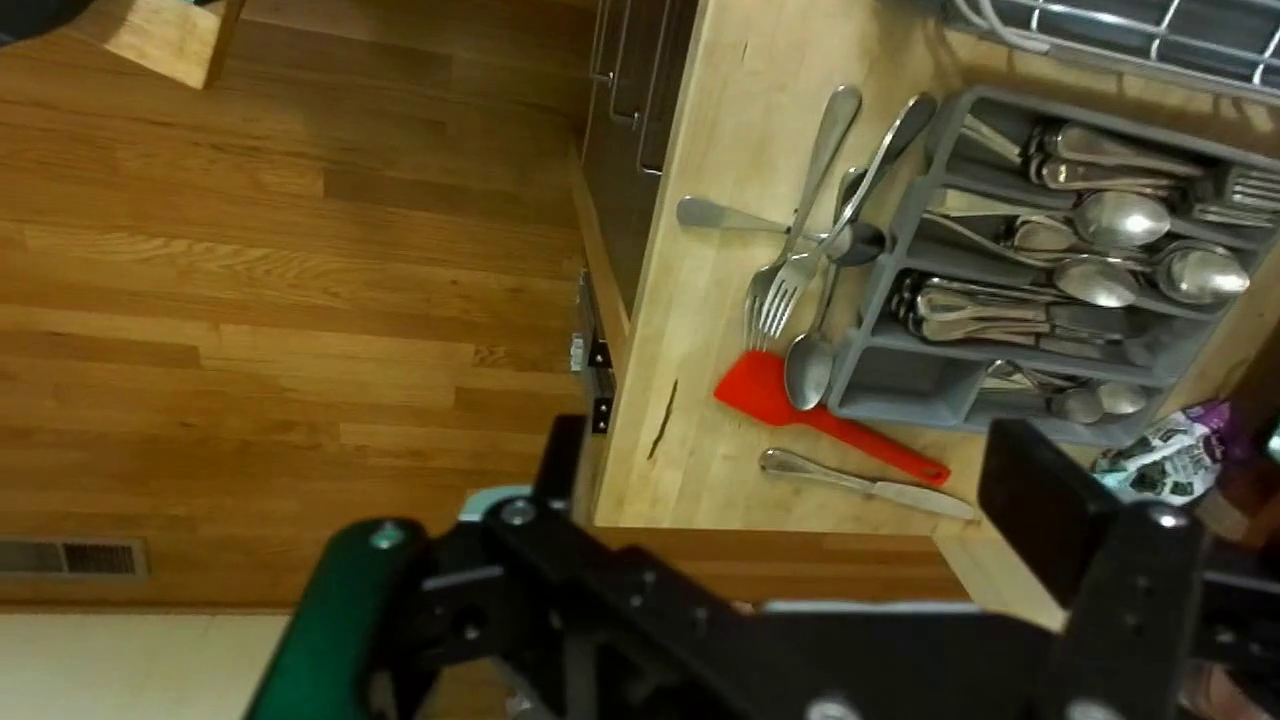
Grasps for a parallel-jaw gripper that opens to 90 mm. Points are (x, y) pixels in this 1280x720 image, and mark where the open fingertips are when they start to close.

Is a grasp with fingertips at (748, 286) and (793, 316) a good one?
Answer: Yes

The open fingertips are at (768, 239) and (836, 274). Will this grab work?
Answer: No

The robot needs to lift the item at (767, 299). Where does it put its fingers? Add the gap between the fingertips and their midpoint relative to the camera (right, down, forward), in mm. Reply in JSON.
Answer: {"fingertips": [[738, 285], [805, 319]], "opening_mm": 65, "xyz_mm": [96, -46, 554]}

